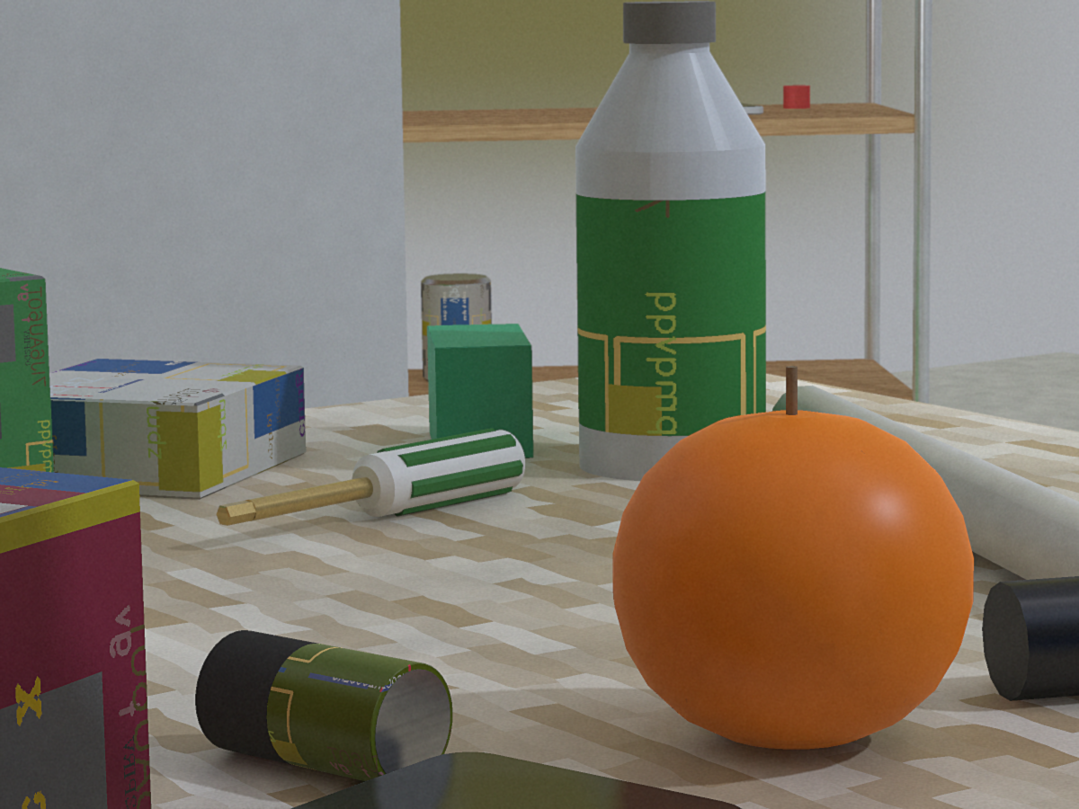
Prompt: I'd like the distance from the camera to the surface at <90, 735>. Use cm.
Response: 52.7

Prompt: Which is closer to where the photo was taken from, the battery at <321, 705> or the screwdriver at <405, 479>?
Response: battery

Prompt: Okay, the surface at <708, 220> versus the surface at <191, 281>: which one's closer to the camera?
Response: surface at <708, 220>

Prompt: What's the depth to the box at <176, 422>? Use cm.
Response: 87.8

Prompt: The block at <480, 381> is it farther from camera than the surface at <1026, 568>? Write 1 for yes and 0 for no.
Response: 1

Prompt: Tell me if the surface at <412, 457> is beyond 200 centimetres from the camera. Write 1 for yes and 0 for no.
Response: 0

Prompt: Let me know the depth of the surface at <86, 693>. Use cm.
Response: 52.5

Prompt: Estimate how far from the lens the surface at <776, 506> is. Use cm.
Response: 56.4

